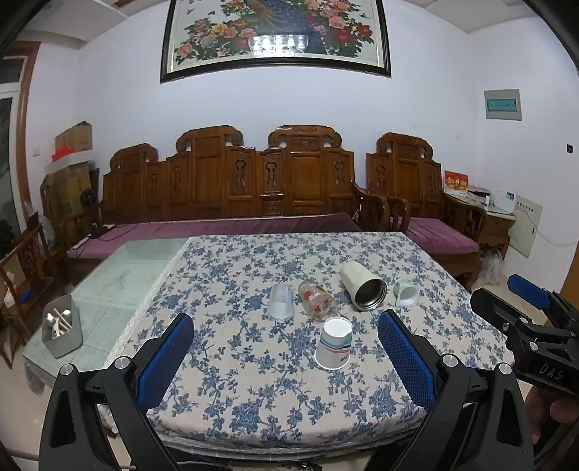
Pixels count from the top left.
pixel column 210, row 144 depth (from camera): 151.7 cm
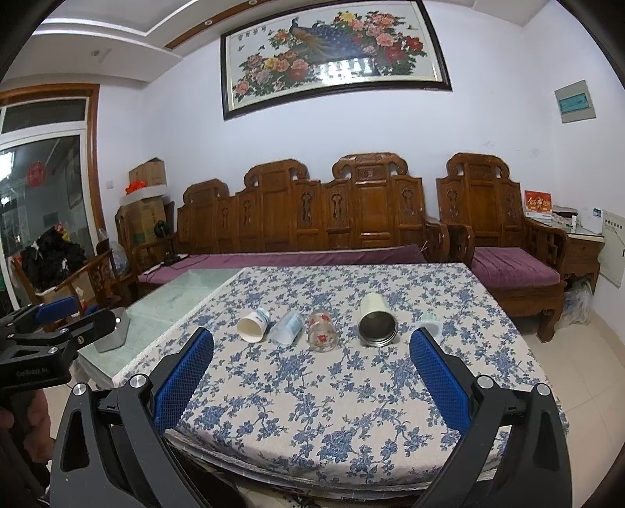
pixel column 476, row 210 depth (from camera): 133.4 cm
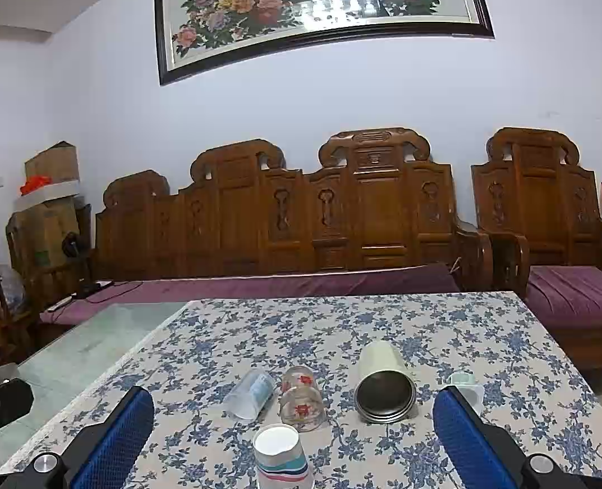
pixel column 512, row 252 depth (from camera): 96.3 cm
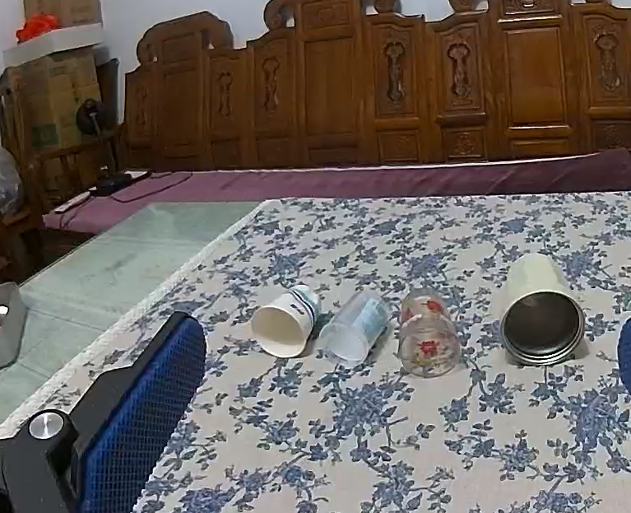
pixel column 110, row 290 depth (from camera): 87.8 cm
